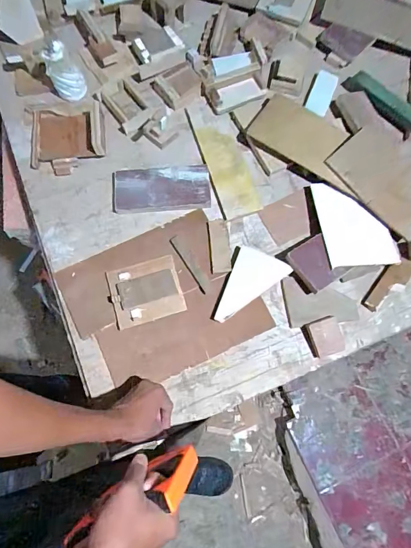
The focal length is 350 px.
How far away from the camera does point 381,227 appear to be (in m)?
0.693

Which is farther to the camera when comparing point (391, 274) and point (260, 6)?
point (260, 6)

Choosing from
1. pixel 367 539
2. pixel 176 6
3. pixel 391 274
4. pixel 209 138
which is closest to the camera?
pixel 391 274

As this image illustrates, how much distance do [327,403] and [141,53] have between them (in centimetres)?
116.4

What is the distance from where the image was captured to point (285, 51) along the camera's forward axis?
825 millimetres

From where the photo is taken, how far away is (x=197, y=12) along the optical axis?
2.948ft

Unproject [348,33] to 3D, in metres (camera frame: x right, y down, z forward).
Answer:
(0.325, -0.546, 0.803)

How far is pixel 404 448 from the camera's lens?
3.761 ft

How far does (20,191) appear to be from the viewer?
81.3cm

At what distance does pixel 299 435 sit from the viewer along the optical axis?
1175 mm

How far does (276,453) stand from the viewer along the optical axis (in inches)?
48.31

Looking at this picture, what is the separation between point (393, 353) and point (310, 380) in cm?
31.2

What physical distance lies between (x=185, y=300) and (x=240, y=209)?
0.730ft

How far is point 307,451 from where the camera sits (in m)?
1.163

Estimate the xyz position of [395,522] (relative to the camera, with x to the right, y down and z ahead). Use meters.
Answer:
(0.585, 0.766, 1.093)

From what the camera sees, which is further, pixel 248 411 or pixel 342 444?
pixel 248 411

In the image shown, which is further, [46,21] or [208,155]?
[46,21]

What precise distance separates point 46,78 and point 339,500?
1426mm

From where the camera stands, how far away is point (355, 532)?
1.083 m

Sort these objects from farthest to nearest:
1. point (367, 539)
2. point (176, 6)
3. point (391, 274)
point (367, 539), point (176, 6), point (391, 274)

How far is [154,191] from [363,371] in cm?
96.6

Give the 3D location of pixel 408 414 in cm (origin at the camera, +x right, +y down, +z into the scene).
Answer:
(67.6, 46.7, 118.0)

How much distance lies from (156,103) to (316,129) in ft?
1.220
